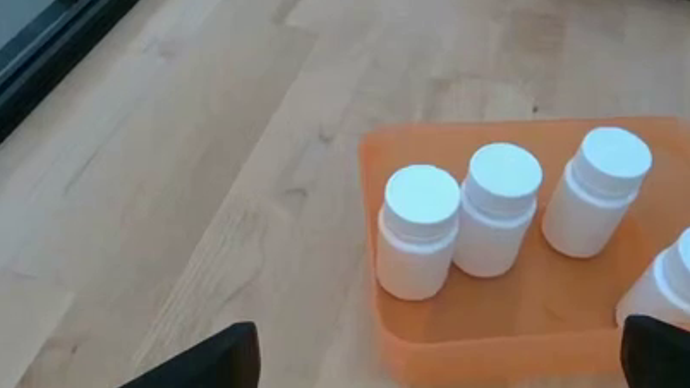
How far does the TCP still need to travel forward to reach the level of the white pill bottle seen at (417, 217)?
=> 5.6 inches.
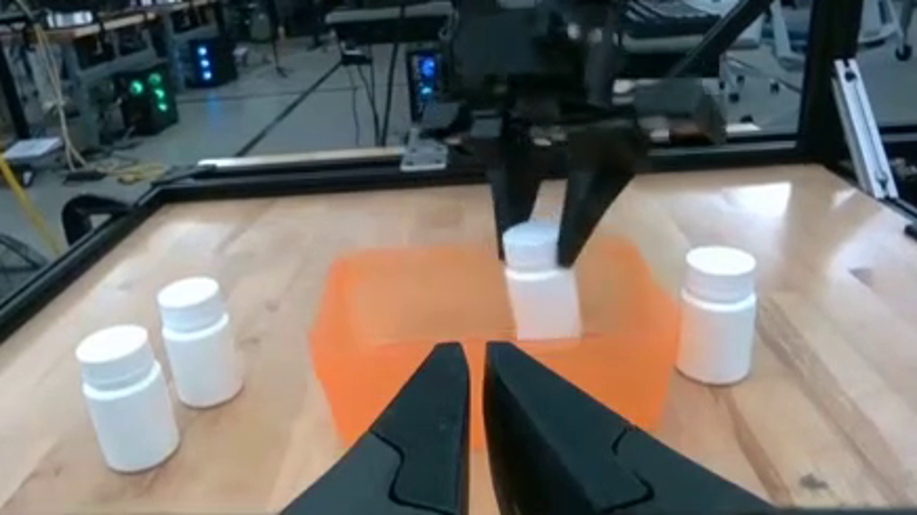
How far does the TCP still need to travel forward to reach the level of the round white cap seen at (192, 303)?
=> 10.2 inches.
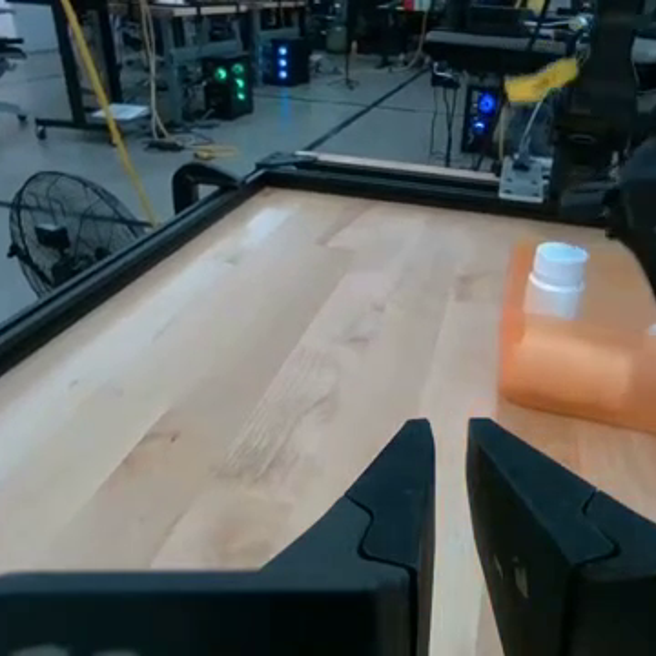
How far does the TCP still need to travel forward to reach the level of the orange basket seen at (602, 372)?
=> 8.1 inches.
